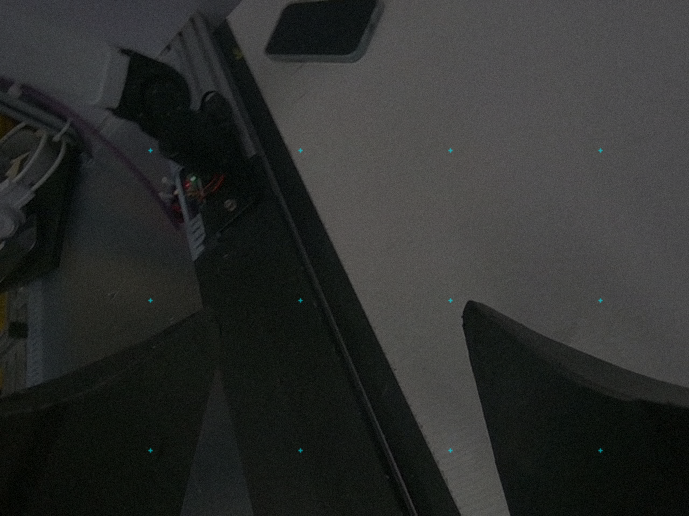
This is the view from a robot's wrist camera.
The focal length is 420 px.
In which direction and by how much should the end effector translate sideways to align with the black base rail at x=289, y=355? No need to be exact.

5 centimetres to the left, more or less.

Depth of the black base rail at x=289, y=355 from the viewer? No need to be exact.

Estimated at 37 centimetres.

